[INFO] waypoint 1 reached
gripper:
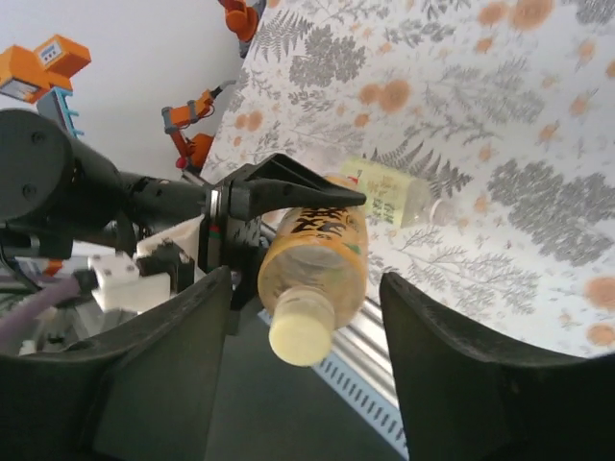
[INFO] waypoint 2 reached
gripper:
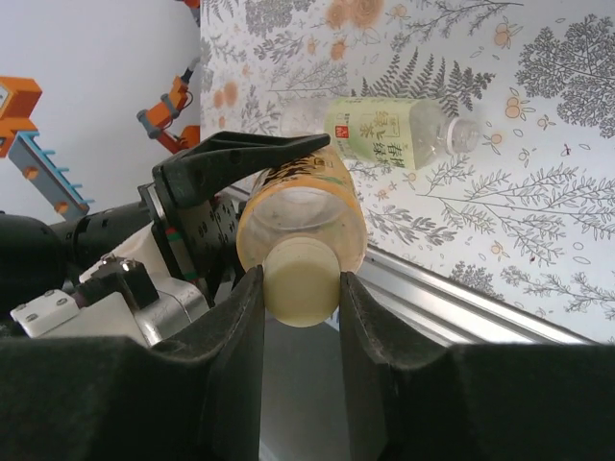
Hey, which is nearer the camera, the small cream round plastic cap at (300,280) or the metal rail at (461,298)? The small cream round plastic cap
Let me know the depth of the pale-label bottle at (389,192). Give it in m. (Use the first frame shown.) ~0.435 meters
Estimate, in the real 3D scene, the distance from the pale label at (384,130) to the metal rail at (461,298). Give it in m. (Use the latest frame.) ~0.179 meters
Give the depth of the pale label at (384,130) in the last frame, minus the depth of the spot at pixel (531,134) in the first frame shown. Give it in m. -0.059 meters
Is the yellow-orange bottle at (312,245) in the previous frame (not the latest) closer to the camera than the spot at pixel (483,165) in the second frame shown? Yep
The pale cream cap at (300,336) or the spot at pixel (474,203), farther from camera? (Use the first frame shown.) The spot at pixel (474,203)
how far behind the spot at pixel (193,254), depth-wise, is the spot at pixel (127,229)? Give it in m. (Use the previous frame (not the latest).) ~0.033 meters
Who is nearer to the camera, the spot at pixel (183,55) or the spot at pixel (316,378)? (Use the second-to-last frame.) The spot at pixel (316,378)
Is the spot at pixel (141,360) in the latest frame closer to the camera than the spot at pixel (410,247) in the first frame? Yep
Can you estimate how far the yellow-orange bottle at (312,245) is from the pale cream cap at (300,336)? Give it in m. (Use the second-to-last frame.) ~0.050 meters
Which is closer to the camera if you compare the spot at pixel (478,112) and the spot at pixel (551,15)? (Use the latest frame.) The spot at pixel (551,15)
